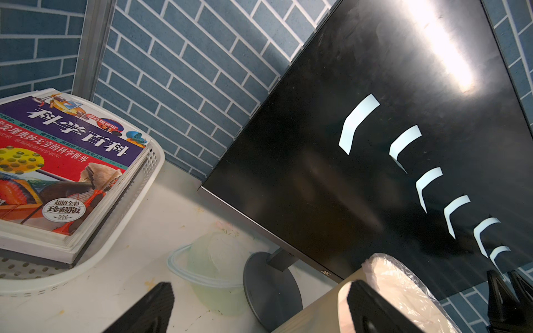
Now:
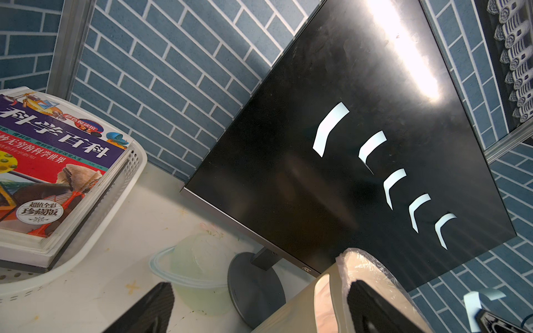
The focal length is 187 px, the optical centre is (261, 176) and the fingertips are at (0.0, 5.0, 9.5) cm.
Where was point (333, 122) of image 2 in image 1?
[361, 116]
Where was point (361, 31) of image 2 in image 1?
[397, 13]
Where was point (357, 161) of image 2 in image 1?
[387, 158]
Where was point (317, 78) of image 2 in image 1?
[344, 67]
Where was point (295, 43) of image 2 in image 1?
[321, 30]
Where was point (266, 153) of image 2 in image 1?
[286, 150]
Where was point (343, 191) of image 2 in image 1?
[369, 192]
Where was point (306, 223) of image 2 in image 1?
[327, 225]
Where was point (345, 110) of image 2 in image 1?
[375, 103]
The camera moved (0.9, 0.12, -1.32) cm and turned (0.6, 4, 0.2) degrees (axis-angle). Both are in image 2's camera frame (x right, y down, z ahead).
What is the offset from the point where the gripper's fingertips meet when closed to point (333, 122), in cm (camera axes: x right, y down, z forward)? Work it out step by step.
Match in image 1: (361, 116)
Lens distortion: small
Corrected for the turn = (361, 116) rotated by (-0.6, -4, -0.2) degrees = (344, 120)
Shift in x = 344 - 333 = 11 px
Pixels from centre = 344 - 261 = 83 px
Depth = (focal length · move right - pixels from centre · move ahead) / shift = (187 · 0.9 - 83 · (-1.32)) / 11 = (168.3 - (-109.56)) / 11 = 277.86 / 11 = 25.3 cm
Right of the camera ≈ 9.8 cm
Down from the camera ≈ -7.0 cm
From the fingertips = (right, down, depth) - fingertips = (9.8, -7.0, 25.3) - (0.0, 5.0, 9.5) = (9.8, -12.0, 15.8) cm
If I closed now, would that point be between the fingertips? no
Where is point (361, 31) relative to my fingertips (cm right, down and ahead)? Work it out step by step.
Match in image 1: (397, 13)
Lens distortion: small
Corrected for the turn = (397, 13) rotated by (-0.6, -4, -0.2) degrees = (376, 23)
Shift in x = 376 - 361 = 15 px
Pixels from centre = 376 - 261 = 115 px
Depth = (focal length · move right - pixels from centre · move ahead) / shift = (187 · 0.9 - 115 · (-1.32)) / 15 = (168.3 - (-151.8)) / 15 = 320.1 / 15 = 21.3 cm
Right of the camera ≈ 11.4 cm
Down from the camera ≈ -15.6 cm
From the fingertips = (right, down, depth) - fingertips = (11.4, -15.6, 21.3) - (0.0, 5.0, 9.5) = (11.4, -20.6, 11.8) cm
If I closed now, would that point be between the fingertips? no
